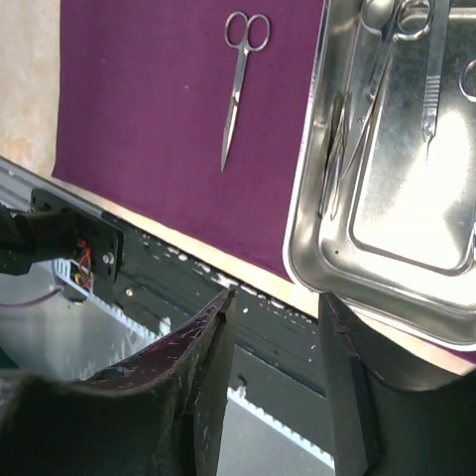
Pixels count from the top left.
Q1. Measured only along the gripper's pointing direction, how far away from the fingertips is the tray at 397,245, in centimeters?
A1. 10.8 centimeters.

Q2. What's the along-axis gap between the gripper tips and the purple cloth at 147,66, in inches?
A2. 12.6 inches.

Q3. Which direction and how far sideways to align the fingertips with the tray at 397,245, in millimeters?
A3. 88 millimeters right.

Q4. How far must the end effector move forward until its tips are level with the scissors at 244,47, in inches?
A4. 10.5 inches.

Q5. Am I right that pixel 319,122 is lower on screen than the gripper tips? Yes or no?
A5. No.

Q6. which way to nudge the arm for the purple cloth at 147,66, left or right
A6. Left.

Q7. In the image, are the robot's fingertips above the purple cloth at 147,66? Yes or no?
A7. No.

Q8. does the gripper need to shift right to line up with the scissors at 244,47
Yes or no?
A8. No.

